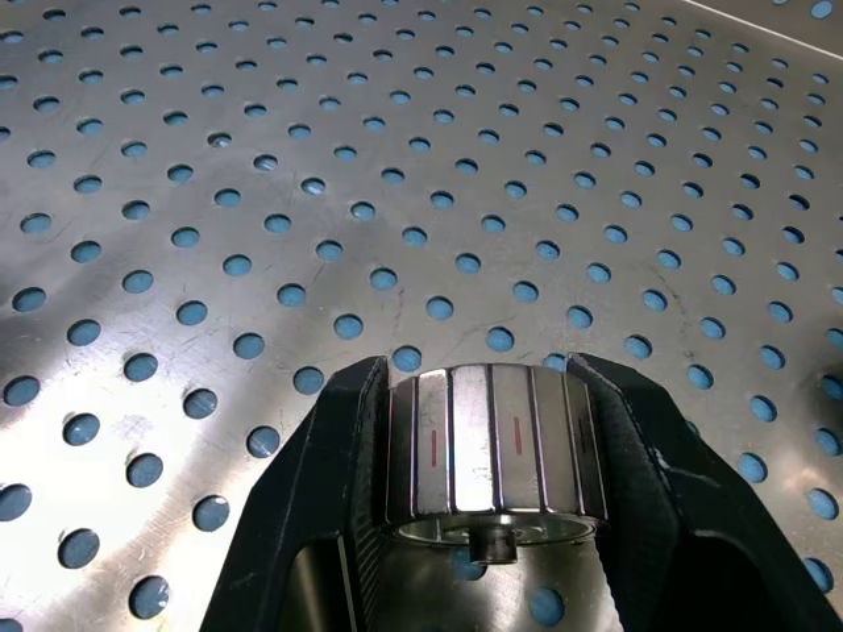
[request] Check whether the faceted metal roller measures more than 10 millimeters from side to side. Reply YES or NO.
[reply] YES
